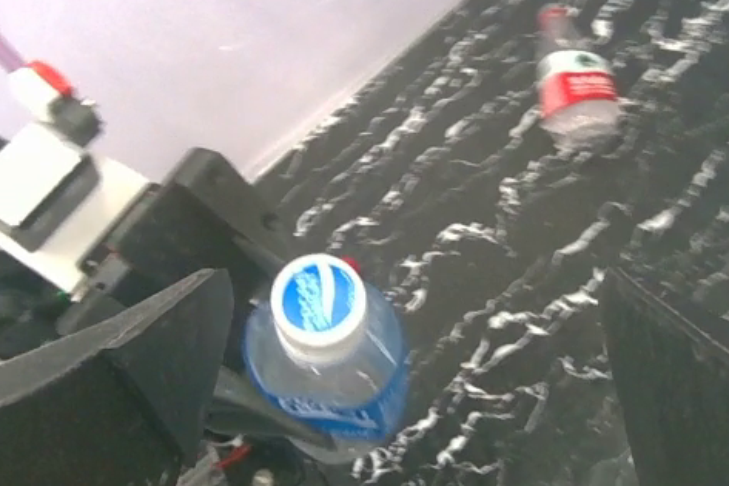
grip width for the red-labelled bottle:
2.7 inches
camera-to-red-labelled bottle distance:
25.0 inches
